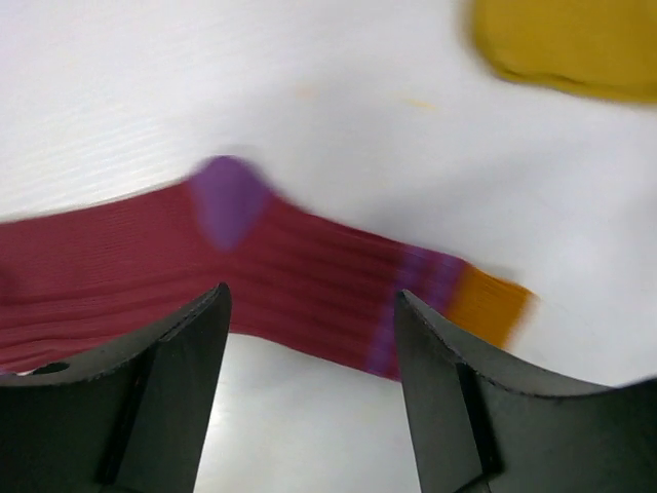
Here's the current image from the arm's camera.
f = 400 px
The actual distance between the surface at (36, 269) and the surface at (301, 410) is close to 161 mm.
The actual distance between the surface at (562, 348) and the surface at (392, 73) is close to 202 mm.
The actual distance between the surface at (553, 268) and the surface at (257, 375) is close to 195 mm.
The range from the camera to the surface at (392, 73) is 235 mm.
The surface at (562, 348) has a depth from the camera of 256 mm.
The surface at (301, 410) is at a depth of 234 mm.
